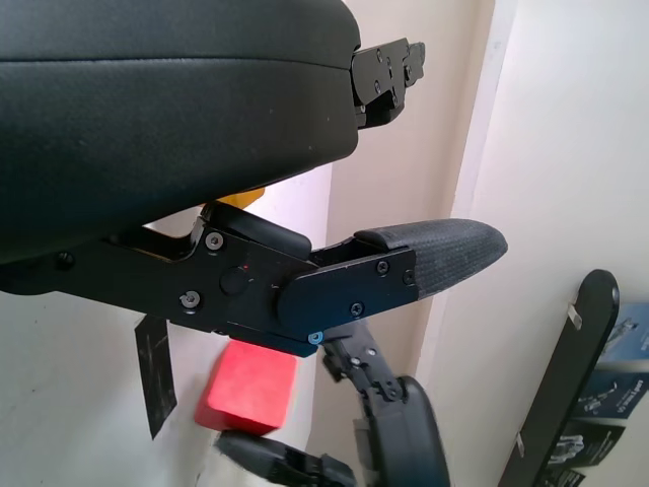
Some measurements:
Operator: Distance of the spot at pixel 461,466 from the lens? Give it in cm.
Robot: It's roughly 132.8cm from the lens.
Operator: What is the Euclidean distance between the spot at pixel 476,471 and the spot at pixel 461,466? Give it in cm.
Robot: I get 5.1cm.
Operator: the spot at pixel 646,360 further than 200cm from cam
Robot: Nope
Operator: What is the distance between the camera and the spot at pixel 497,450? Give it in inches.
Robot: The depth is 50.3in.
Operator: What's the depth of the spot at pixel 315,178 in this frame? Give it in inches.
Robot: Approximately 24.3in.
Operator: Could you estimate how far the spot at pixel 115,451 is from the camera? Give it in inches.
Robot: Looks like 8.0in.
